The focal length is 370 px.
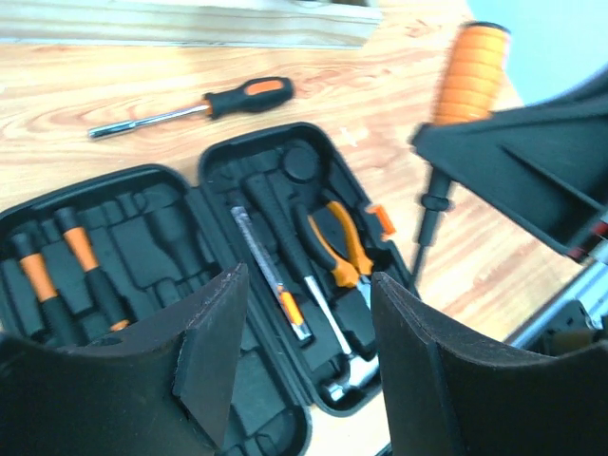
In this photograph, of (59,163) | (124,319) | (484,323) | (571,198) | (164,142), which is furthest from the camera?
(484,323)

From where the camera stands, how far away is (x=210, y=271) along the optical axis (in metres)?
0.299

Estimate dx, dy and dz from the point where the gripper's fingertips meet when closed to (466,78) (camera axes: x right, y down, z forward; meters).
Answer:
(0.070, -0.086, 0.014)

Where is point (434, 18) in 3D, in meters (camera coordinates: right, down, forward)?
(0.197, -0.337, 0.581)

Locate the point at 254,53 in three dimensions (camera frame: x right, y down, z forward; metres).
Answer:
(-0.062, -0.196, 0.407)

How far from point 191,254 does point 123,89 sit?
0.548 ft

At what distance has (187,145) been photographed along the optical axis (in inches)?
13.50

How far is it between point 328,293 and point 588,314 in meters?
0.407

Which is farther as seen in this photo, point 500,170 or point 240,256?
point 240,256

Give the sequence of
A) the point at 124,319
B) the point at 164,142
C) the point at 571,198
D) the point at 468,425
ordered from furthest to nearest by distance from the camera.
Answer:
the point at 164,142 > the point at 124,319 > the point at 571,198 > the point at 468,425

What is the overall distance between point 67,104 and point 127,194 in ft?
0.320

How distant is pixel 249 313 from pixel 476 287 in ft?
0.953

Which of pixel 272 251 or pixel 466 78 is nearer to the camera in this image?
pixel 466 78

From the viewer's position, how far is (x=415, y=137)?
0.181 m

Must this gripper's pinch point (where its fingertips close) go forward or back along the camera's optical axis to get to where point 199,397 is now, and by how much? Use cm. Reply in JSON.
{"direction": "back", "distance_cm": 6.3}

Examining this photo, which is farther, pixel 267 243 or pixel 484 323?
pixel 484 323

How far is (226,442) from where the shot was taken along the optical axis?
271 millimetres

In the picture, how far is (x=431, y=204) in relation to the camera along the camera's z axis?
0.598 ft

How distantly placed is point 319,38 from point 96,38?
0.773ft

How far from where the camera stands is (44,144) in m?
0.292

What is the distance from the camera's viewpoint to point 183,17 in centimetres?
33.8

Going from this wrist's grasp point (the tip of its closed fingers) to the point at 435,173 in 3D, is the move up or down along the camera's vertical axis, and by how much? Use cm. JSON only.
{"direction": "up", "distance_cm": 4.7}

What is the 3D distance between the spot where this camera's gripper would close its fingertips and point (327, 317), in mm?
182

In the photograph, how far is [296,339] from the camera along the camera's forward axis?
0.304m

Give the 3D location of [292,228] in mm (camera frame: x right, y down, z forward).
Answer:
(-16, -3, 341)

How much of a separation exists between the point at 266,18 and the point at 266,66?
49mm

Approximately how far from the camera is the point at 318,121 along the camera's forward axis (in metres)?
0.417
